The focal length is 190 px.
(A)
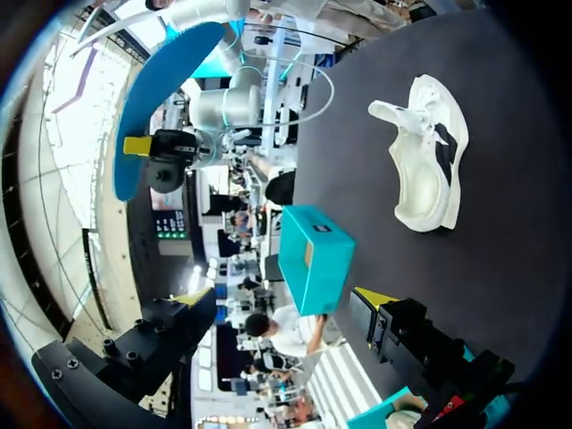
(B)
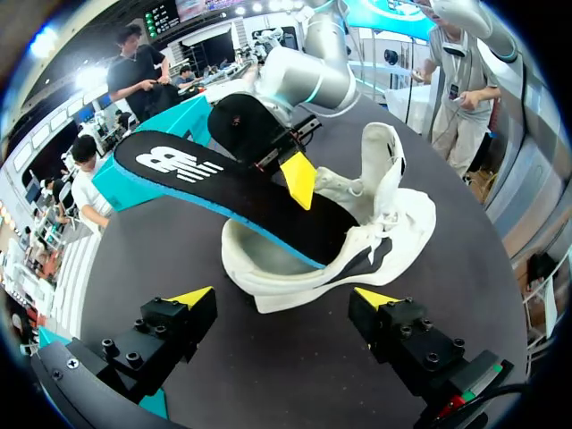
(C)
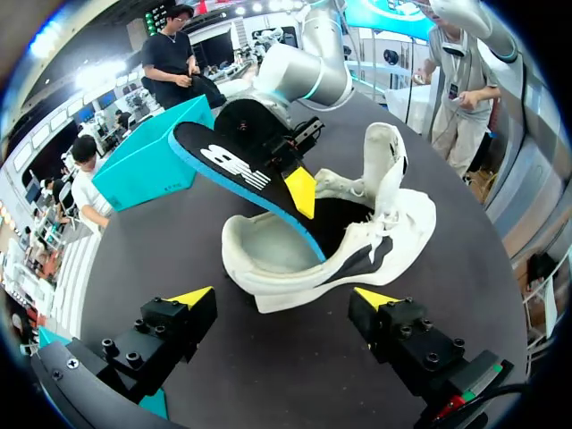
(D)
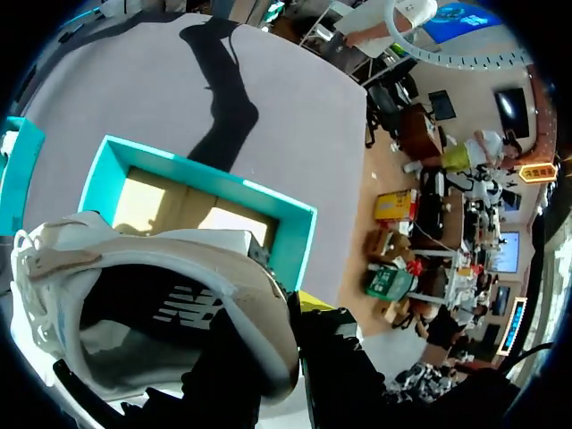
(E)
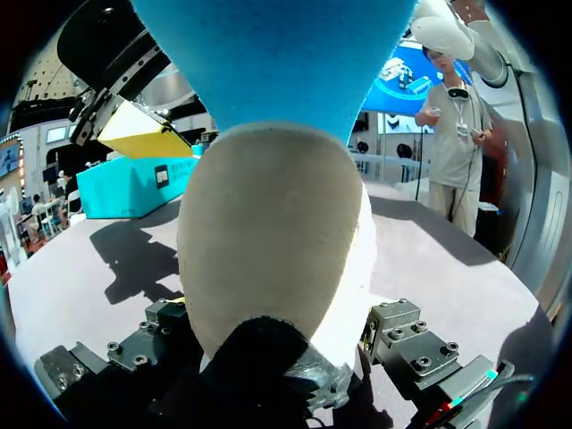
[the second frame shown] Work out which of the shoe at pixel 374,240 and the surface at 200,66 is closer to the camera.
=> The shoe at pixel 374,240, it seems.
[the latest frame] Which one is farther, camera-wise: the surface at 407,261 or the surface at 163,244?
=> The surface at 163,244 lies farther out.
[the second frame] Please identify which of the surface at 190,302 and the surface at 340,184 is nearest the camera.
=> The surface at 190,302 is nearer.
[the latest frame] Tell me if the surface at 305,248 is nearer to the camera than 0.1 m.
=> Yep
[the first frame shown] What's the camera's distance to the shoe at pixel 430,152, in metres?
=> About 0.19 m.
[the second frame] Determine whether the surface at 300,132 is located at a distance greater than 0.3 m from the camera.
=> Nope
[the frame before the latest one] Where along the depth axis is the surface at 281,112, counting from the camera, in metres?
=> Approximately 0.45 m.
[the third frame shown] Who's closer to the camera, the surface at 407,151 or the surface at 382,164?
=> The surface at 382,164 is in front.
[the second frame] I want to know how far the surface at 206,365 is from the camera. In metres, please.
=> Approximately 0.17 m.
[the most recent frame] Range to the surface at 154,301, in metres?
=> Its depth is about 0.13 m.
